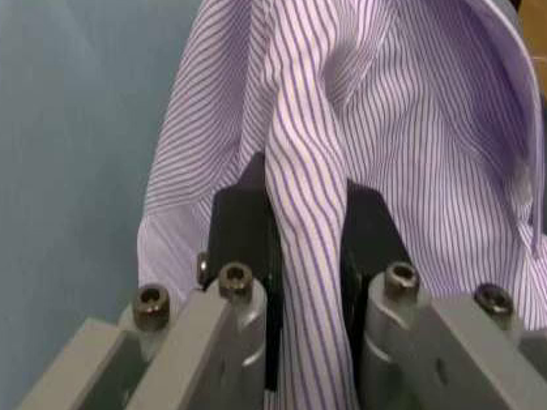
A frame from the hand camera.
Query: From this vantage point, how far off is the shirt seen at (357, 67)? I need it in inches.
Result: around 6.3 inches
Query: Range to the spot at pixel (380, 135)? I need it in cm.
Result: around 17.0 centimetres
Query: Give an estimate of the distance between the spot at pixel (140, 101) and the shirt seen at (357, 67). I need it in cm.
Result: around 48.7 centimetres
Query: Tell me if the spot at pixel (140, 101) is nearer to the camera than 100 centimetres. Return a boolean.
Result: true
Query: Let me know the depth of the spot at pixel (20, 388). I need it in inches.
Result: around 17.4 inches
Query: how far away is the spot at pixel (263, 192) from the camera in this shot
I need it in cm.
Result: around 12.0 centimetres
